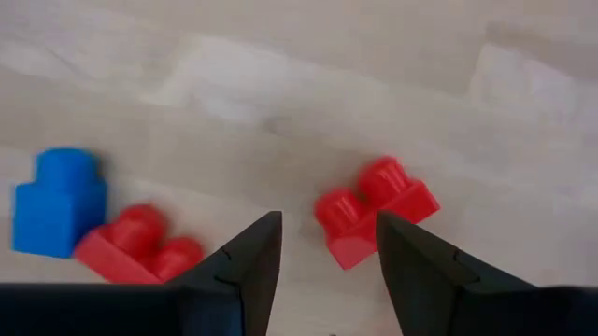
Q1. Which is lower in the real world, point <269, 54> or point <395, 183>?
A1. point <269, 54>

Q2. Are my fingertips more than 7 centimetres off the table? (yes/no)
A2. yes

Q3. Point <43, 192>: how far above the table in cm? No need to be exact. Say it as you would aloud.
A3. three centimetres

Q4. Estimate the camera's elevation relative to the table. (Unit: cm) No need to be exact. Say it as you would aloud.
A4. nineteen centimetres

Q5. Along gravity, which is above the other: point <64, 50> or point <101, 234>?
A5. point <101, 234>

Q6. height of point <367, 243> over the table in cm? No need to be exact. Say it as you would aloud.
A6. three centimetres

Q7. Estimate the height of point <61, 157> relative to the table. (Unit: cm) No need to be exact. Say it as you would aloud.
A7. three centimetres

